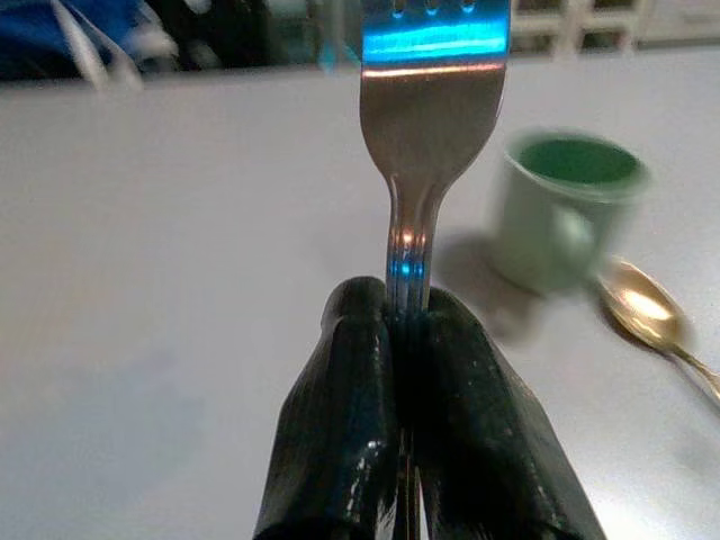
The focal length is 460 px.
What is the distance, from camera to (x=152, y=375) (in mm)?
235

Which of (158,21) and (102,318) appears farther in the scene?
(158,21)

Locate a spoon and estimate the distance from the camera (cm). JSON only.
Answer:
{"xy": [653, 322], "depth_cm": 25.8}

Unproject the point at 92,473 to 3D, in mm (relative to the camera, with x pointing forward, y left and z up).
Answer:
(195, 116, -90)

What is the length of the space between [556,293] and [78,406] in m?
0.272

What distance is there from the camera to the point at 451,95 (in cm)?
9.2

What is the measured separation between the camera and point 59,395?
22.6cm

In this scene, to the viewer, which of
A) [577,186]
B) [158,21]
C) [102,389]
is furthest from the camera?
[158,21]

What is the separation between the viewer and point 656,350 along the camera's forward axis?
25.1 cm

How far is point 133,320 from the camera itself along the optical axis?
0.865 ft

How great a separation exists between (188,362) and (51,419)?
0.065 meters

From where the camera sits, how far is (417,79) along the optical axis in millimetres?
92

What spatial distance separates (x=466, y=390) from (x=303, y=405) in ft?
0.074

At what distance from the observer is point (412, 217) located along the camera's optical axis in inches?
3.58

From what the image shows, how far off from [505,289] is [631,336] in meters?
0.074

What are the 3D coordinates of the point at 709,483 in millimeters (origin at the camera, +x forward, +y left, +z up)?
(198, -154, -95)

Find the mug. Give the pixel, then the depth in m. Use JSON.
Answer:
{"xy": [558, 208], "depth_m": 0.248}

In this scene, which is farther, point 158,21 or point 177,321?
point 158,21

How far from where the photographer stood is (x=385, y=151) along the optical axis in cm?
9.4
